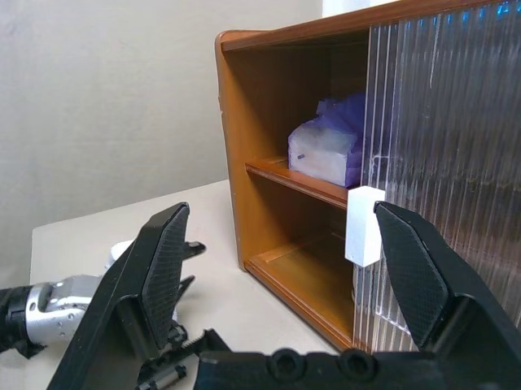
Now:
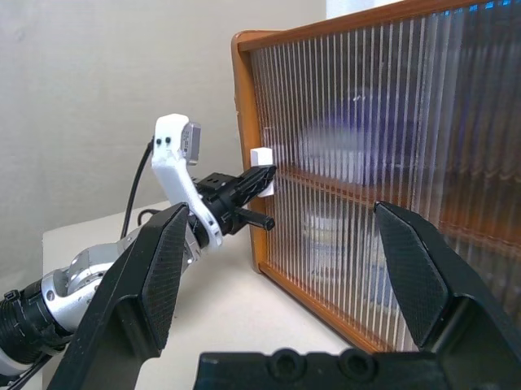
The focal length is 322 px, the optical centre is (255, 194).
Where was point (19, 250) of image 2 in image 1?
[11, 245]
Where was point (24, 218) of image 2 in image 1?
[15, 213]
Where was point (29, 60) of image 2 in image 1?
[20, 54]
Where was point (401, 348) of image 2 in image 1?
[379, 350]
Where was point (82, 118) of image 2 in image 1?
[74, 113]
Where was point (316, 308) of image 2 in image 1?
[299, 308]
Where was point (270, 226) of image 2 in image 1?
moved
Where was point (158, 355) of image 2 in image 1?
on the gripper
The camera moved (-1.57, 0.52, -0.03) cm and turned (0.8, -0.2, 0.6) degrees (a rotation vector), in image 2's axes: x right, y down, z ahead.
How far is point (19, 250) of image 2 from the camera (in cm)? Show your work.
Same point in image 1: (11, 245)
Lens distortion: small
Corrected for the turn = (11, 245) rotated by (-0.8, 0.2, -0.6) degrees = (13, 252)
Disparity in x = 13 - 19 = -6 px, too small to triangulate
Depth ≈ 82.0 cm
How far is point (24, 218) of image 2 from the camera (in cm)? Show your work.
Same point in image 1: (15, 213)
Lens distortion: small
Corrected for the turn = (15, 213) rotated by (-0.8, 0.2, -0.6) degrees = (17, 220)
Disparity in x = 17 - 24 = -7 px, too small to triangulate
Depth ≈ 80.5 cm
